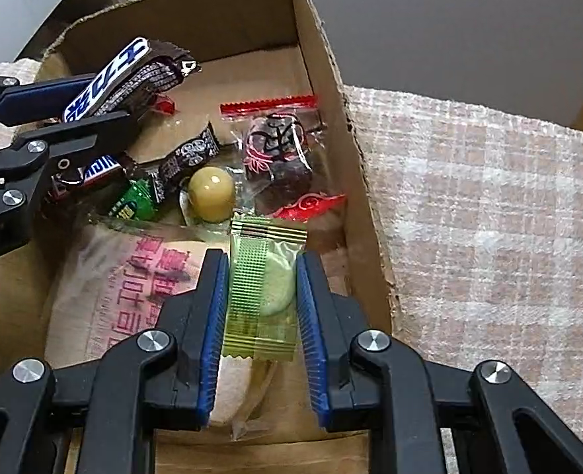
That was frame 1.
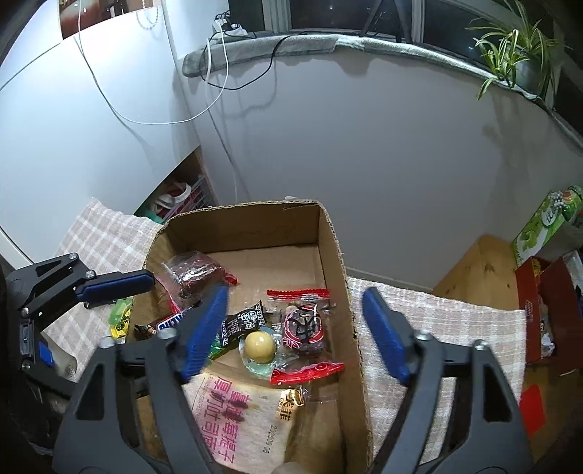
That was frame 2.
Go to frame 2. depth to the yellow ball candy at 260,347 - 163 mm
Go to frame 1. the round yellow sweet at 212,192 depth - 202 mm
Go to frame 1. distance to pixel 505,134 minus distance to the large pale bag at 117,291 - 43 mm
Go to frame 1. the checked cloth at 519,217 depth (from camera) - 197 mm
